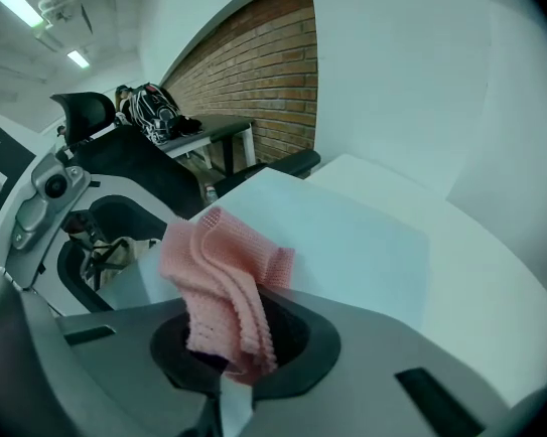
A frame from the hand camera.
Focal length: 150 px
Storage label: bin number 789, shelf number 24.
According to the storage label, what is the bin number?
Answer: Bin number 789.
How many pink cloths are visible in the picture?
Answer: There is one pink cloth.
Say which is nearer to the lens: the point at pixel (338, 241) or the brick wall at pixel (258, 80).
Answer: the point at pixel (338, 241)
Work out how far pixel (381, 263) is from the point at pixel (338, 241).
Answer: 4.7 cm
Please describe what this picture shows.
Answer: A gripper holds a folded pink cloth over a white table bearing a pale sheet-like area, with a black chair, a brick wall and a bench holding a pile of cables in the background.
Give the depth of pixel (339, 283) relative to the camera.
Answer: 12.4 cm
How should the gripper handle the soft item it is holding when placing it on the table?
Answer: It should lower the item gently and release it only once it is resting on the surface.
Please tell me the depth of pixel (191, 321) as seen from the camera.
Answer: 6.5 cm
